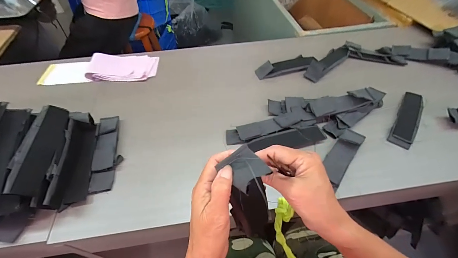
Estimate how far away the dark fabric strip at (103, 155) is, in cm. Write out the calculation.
Endpoints: (114, 116), (102, 192)
Physical size ~ 17.5 cm
Size in the image = sqrt((114 - 102)**2 + (192 - 116)**2) = 77 px
Focal length ~ 220 px
Depth = focal length * physical size / size in the image = 220 * 17.5 / 77 = 50.0 cm
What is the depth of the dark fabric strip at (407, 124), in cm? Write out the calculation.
Endpoints: (418, 94), (398, 146)
Physical size ~ 14.1 cm
Size in the image = sqrt((418 - 398)**2 + (146 - 94)**2) = 56 px
Depth = focal length * physical size / size in the image = 220 * 14.1 / 56 = 55.4 cm
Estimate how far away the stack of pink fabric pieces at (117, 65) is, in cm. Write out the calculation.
Endpoints: (87, 67), (157, 70)
Physical size ~ 22.6 cm
Size in the image = sqrt((157 - 87)**2 + (70 - 67)**2) = 70 px
Depth = focal length * physical size / size in the image = 220 * 22.6 / 70 = 71.0 cm
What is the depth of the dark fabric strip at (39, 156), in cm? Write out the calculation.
Endpoints: (58, 107), (14, 194)
Physical size ~ 18.9 cm
Size in the image = sqrt((58 - 14)**2 + (194 - 107)**2) = 97 px
Depth = focal length * physical size / size in the image = 220 * 18.9 / 97 = 42.9 cm
